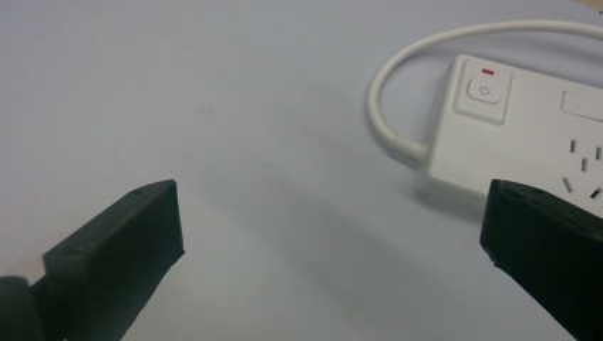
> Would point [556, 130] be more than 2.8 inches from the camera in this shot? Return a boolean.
True
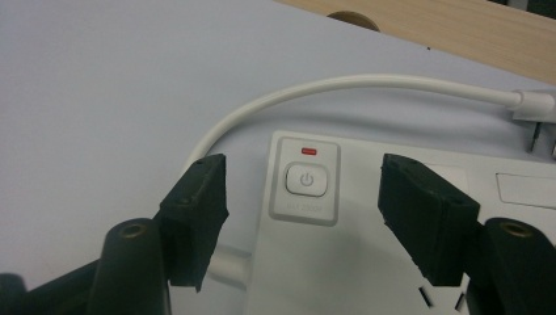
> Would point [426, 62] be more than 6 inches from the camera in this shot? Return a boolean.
True
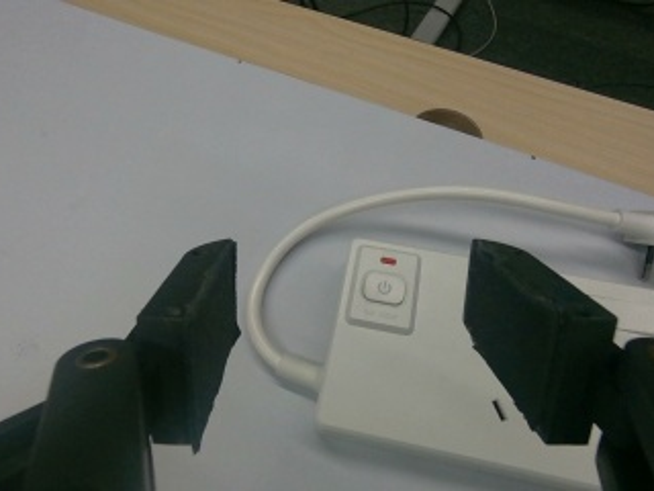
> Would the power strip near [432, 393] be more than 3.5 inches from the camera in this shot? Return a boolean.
True
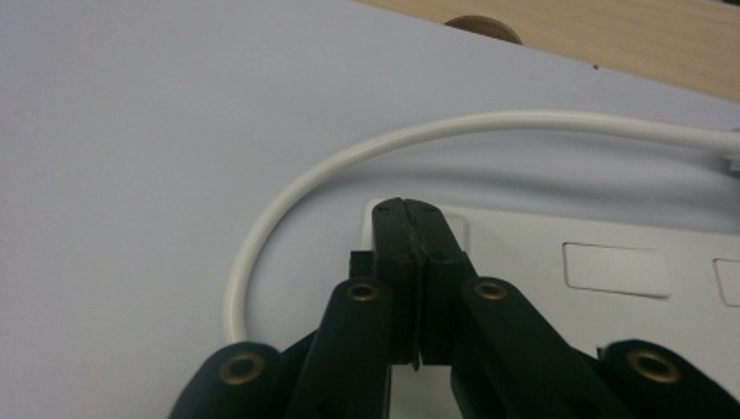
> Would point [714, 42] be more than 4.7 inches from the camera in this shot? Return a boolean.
True
